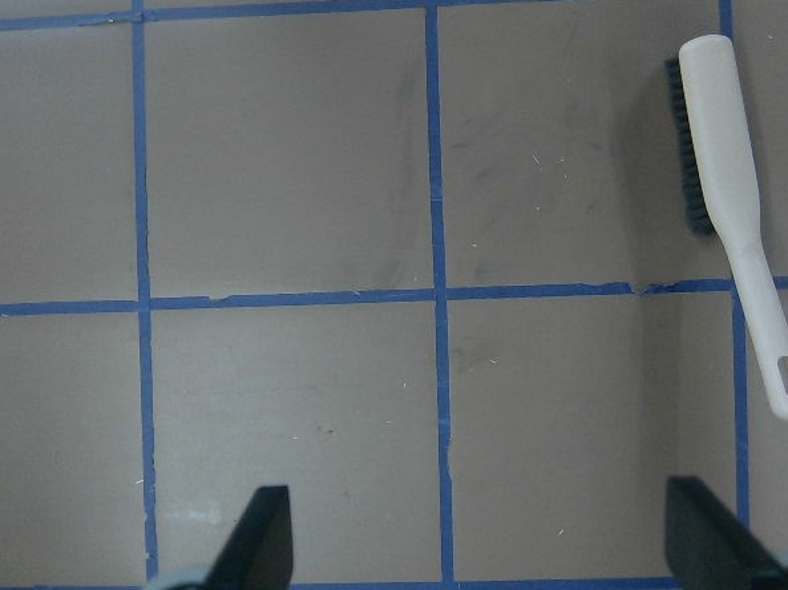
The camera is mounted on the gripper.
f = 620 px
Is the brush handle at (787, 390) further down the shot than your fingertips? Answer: no
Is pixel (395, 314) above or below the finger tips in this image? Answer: above
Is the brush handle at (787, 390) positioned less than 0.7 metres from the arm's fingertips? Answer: yes
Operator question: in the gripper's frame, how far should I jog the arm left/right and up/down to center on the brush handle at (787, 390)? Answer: right 0.224 metres / down 0.045 metres
